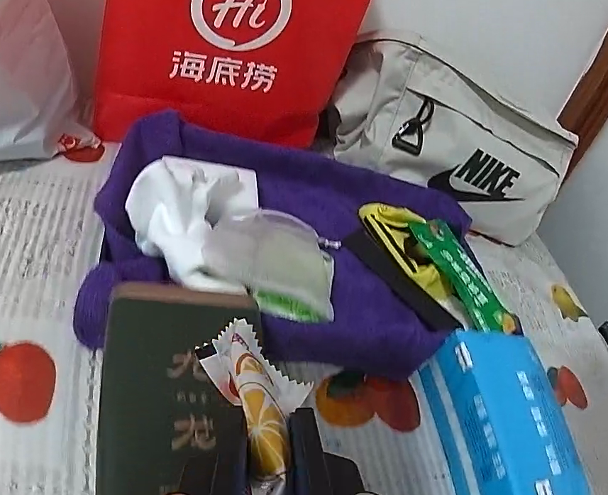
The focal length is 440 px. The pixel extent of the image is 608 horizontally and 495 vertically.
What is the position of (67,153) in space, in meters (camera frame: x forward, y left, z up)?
(0.356, 0.215, 0.094)

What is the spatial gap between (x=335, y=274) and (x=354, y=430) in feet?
0.44

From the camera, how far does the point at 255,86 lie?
392 mm

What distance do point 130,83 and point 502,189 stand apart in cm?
42.2

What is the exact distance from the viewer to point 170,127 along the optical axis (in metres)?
0.36

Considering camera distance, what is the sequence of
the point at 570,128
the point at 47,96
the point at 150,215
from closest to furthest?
the point at 150,215 → the point at 47,96 → the point at 570,128

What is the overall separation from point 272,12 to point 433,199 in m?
0.26

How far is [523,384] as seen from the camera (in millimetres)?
267

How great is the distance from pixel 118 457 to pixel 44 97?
0.30 metres

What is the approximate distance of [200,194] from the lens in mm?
281

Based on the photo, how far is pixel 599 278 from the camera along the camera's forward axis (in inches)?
24.84

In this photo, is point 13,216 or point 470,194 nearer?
point 13,216

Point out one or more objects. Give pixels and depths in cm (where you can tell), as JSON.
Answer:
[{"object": "small orange-print candy wrapper", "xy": [254, 406]}, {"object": "dark green box", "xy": [162, 385], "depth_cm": 17.4}]

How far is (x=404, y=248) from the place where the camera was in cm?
38.6

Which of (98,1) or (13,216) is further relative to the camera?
(98,1)

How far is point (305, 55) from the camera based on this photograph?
0.38 meters

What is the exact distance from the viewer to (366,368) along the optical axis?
0.30 meters

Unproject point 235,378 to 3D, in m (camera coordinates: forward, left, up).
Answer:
(0.133, 0.022, -0.041)
